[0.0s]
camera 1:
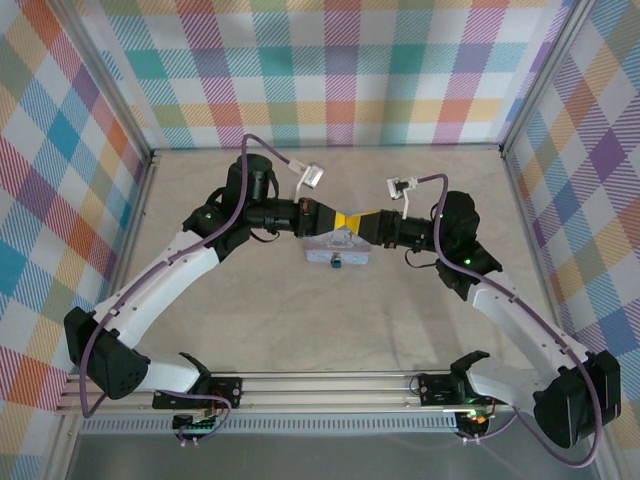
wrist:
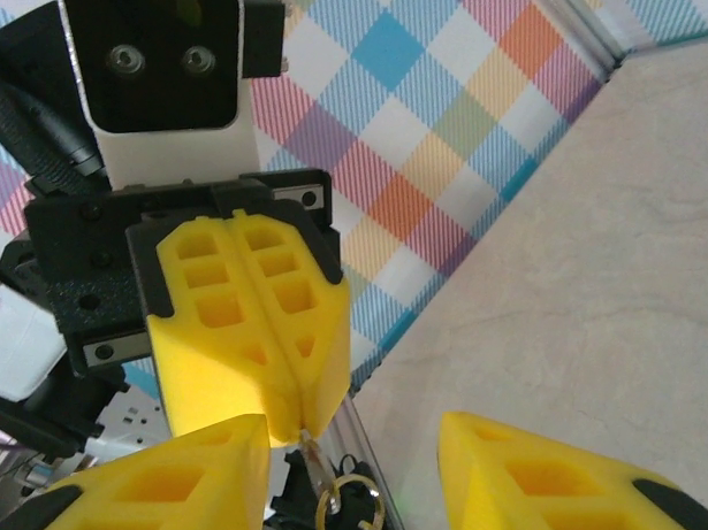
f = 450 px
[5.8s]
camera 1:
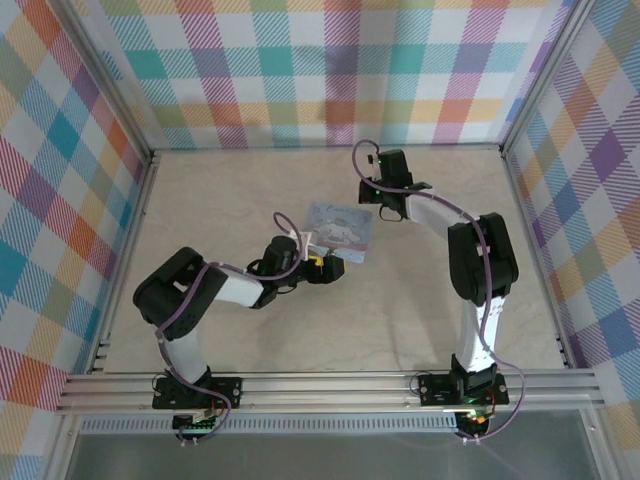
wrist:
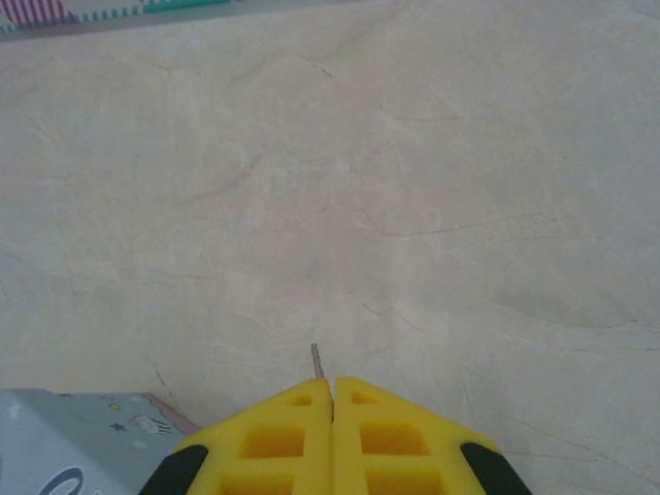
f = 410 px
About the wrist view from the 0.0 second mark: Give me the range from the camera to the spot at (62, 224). It's about 12.7 cm away.
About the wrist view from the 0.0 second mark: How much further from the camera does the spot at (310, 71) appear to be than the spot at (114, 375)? Something like 23.8 cm.
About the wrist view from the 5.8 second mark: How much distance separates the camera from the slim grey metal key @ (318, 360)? Its depth is about 19.6 cm.
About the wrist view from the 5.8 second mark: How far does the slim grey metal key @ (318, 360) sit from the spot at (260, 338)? ~3.4 cm
